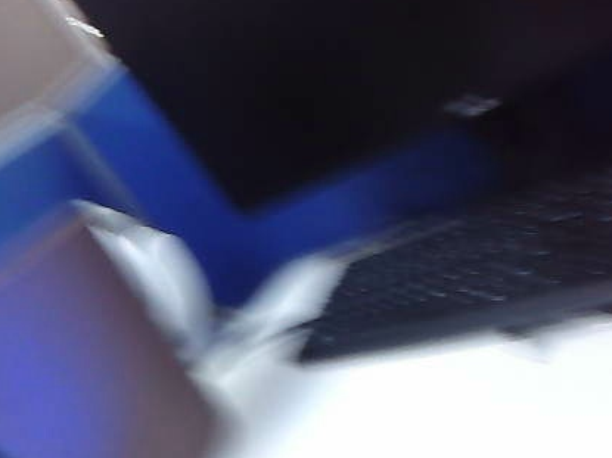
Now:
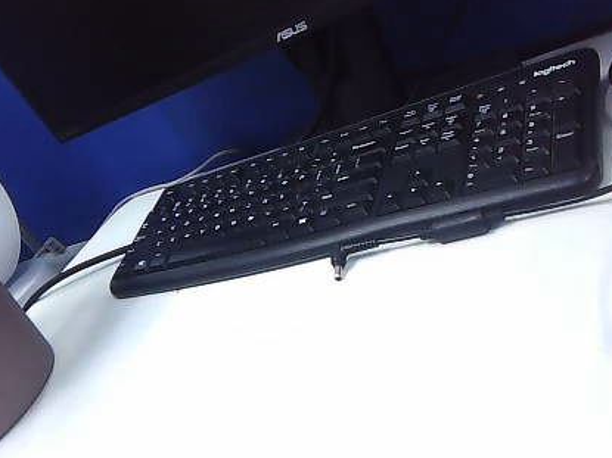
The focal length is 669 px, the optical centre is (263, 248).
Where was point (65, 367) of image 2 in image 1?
[260, 440]
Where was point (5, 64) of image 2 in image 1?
[205, 156]
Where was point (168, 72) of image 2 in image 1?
[354, 155]
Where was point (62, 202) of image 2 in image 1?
[250, 276]
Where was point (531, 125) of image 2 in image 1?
out of view
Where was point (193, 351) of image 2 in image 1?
[388, 431]
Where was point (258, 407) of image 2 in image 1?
out of view
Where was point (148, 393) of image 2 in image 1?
out of view
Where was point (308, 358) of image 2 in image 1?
[516, 447]
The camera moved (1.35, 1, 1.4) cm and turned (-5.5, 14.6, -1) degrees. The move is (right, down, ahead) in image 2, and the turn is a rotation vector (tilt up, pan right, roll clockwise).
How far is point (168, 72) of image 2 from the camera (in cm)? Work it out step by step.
Same point in image 1: (354, 155)
Lens distortion: small
Without the rotation = (354, 155) rotated by (5.5, -14.6, 1) degrees = (185, 89)
Disparity in x = 185 − 168 = 17 px
Pixels from centre = 185 − 263 = -78 px
Depth = (focal length × move right − pixels from centre × move ahead) / disparity = (669 × 1.35 − (-78) × 1.4) / 17 = (903.15 − (-109.2)) / 17 = 1012.35 / 17 = 59.6 cm
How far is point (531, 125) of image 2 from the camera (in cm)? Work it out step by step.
Same point in image 1: out of view, so can't triangulate
Depth by eye ≈ 45.5 cm
